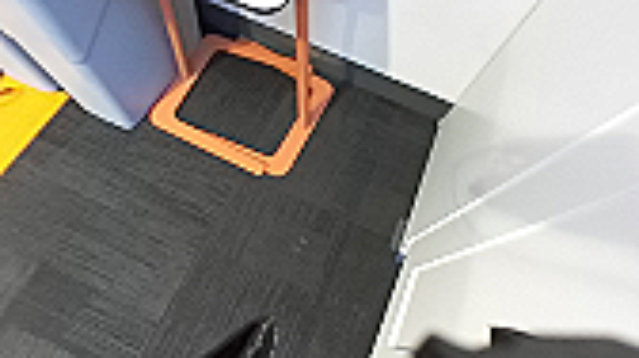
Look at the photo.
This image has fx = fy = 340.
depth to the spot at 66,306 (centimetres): 87.2
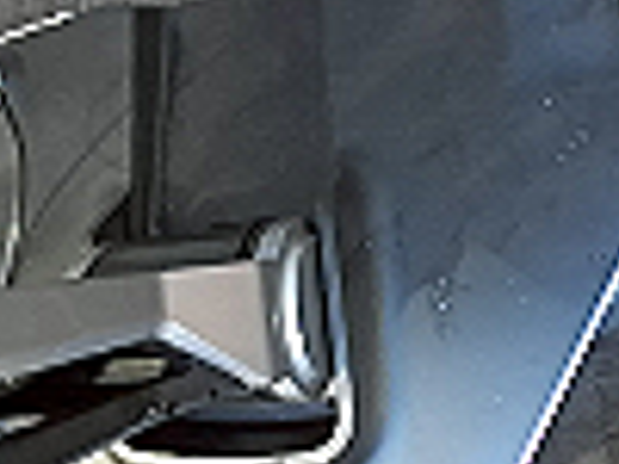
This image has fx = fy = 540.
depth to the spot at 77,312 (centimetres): 22.1
